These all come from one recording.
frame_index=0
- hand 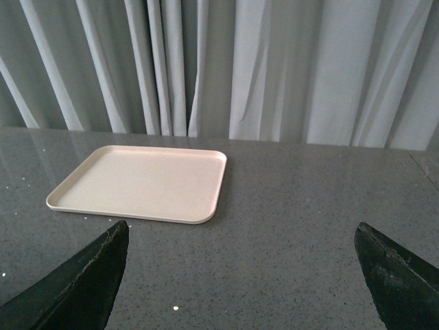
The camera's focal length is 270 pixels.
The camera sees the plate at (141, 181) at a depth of 54 centimeters.
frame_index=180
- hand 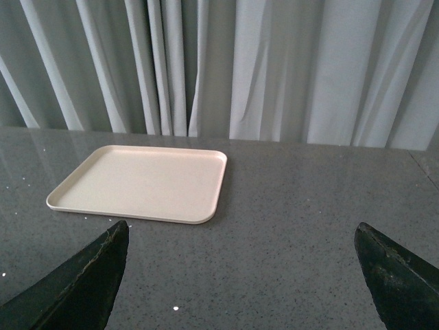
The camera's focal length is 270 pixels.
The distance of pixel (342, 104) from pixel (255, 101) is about 18 centimeters.
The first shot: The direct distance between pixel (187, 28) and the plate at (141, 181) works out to 33 centimeters.
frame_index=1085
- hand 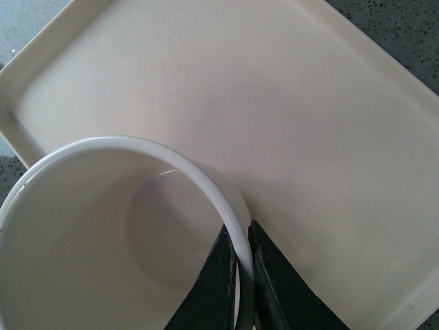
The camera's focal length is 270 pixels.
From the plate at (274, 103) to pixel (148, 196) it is 10 centimeters.
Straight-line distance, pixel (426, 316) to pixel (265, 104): 15 centimeters.
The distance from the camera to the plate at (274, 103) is 18 centimeters.
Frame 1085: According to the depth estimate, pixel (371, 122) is 17 centimeters from the camera.
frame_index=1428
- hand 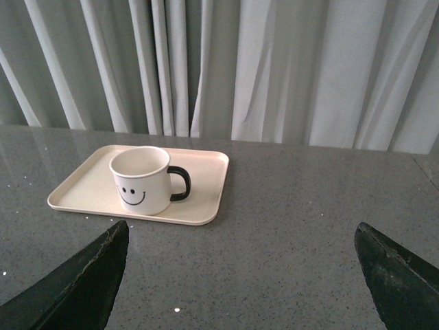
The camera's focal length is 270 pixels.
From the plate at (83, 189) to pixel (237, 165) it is 31 centimeters.
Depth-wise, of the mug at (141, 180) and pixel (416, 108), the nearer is the mug at (141, 180).
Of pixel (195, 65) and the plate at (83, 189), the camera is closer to the plate at (83, 189).
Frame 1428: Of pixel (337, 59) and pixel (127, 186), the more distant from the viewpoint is pixel (337, 59).
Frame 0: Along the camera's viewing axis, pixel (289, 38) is 53 centimeters out.
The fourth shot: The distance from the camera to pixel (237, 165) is 59 centimeters.
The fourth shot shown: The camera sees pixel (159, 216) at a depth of 45 centimeters.
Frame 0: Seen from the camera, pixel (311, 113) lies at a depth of 62 centimeters.
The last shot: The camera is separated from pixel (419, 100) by 56 centimeters.
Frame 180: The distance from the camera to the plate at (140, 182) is 54 centimeters.
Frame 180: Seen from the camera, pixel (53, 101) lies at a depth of 75 centimeters.
